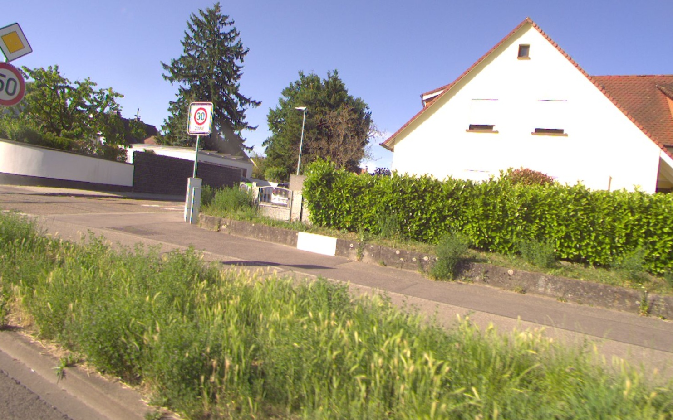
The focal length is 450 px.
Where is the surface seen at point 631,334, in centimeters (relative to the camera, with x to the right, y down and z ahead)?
(372, 151, 570)

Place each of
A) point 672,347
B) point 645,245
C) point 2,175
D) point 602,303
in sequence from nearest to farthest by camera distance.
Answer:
point 672,347, point 602,303, point 645,245, point 2,175

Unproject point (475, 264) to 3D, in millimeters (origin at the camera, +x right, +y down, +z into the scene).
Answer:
(2492, 937, 8054)

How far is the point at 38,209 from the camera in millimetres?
12144

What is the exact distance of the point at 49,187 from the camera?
18728 millimetres

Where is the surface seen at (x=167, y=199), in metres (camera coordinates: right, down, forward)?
(-8.42, -0.53, 22.22)

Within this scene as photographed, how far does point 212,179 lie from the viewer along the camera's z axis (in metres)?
26.3

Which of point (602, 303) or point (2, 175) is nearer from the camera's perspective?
point (602, 303)

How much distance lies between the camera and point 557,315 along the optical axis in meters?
6.31

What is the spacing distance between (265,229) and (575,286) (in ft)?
20.9

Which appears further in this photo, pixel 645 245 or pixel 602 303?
pixel 645 245

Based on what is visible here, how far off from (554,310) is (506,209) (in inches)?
95.8

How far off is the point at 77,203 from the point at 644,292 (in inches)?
599

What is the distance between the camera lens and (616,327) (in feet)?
19.6

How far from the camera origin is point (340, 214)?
33.5 feet

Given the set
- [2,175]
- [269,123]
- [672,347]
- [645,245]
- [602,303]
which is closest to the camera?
[672,347]

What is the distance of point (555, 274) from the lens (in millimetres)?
7560

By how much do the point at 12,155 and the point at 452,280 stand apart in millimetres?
18972

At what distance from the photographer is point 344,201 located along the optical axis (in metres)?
10.1

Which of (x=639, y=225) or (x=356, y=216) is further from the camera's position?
(x=356, y=216)

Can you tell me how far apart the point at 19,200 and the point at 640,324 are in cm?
1648

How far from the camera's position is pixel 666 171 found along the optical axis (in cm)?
1515

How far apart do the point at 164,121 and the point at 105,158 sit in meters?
35.1
